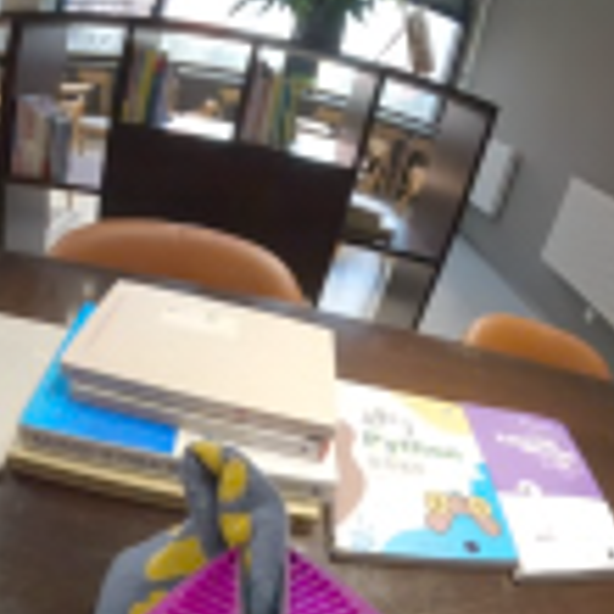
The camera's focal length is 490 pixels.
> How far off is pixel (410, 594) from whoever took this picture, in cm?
34.3 cm
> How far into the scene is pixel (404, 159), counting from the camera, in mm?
4564 mm
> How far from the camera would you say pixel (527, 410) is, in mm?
663 mm
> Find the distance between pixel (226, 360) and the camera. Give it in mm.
412 mm
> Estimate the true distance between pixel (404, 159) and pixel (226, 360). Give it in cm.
453.3 cm
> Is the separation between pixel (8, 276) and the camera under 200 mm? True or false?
False
